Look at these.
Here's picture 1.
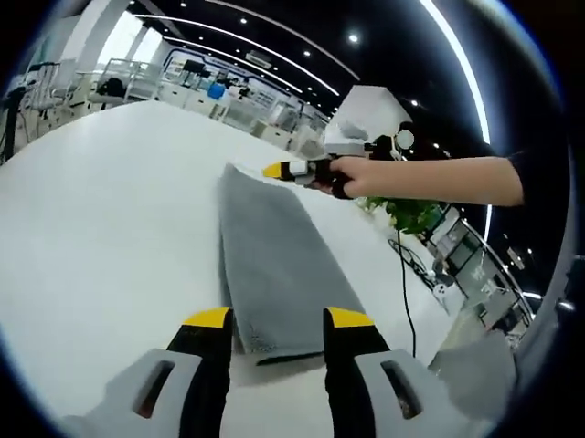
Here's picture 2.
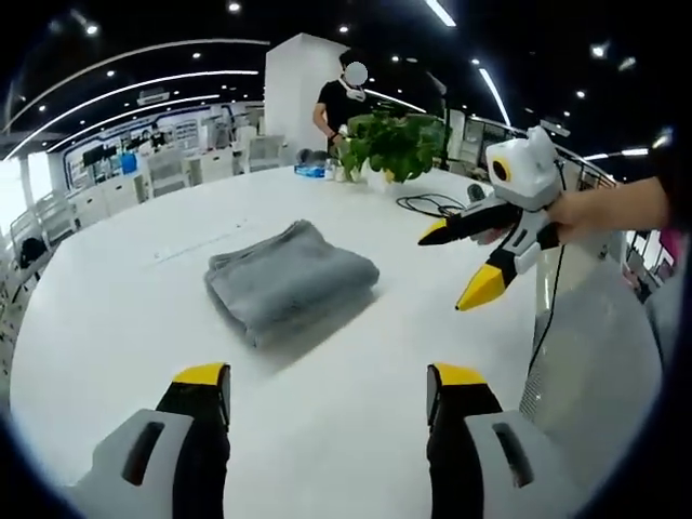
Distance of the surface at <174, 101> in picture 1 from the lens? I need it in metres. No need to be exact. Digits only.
1.9

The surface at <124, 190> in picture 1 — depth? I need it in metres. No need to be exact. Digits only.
0.2

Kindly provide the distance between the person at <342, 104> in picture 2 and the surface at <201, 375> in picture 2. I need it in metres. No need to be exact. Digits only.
1.8

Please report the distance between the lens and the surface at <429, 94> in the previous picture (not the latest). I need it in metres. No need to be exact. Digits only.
2.1

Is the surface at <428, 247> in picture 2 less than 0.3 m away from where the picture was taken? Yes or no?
no

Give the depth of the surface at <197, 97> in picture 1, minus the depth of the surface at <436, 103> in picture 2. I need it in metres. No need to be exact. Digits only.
0.5

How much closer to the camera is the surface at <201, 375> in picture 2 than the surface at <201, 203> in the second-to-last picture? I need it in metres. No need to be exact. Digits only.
0.2

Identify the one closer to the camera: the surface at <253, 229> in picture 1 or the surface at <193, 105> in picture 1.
surface at <253, 229> in picture 1

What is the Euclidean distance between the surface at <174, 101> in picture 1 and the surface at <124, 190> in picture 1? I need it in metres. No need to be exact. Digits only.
2.6

